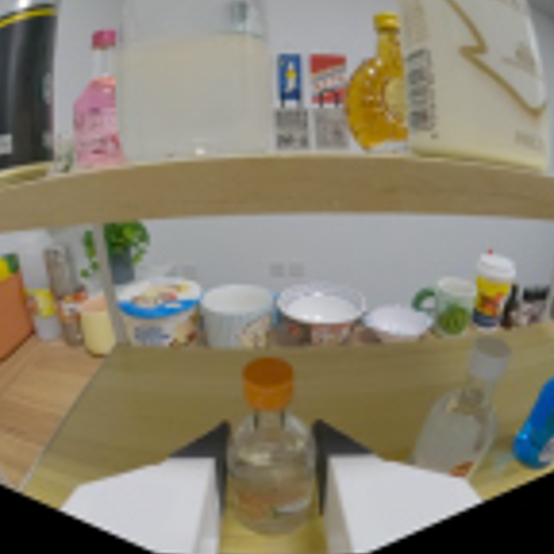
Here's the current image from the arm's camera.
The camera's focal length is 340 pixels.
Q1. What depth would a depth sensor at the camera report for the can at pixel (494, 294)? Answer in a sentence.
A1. The scene depth at the can at pixel (494, 294) is 0.548 m.

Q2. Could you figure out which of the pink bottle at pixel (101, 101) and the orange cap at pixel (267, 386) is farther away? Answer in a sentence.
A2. For the pink bottle at pixel (101, 101) versus the orange cap at pixel (267, 386), the deeper object is the pink bottle.

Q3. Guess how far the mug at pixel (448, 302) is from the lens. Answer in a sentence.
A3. The distance from the camera to the mug at pixel (448, 302) is 0.560 m.

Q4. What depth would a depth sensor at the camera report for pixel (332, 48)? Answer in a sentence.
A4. The distance between the camera and pixel (332, 48) comes out to 1.551 m.

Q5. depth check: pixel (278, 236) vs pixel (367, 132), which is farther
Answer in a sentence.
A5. Between pixel (278, 236) and pixel (367, 132), the more distant from the lens is pixel (278, 236).

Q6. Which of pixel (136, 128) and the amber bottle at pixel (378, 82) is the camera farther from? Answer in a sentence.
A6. Of pixel (136, 128) and the amber bottle at pixel (378, 82), the more distant from the viewpoint is the amber bottle at pixel (378, 82).

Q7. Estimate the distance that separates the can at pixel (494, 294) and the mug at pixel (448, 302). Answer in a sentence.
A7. The vector from the can at pixel (494, 294) to the mug at pixel (448, 302) has a length of 0.105 m.

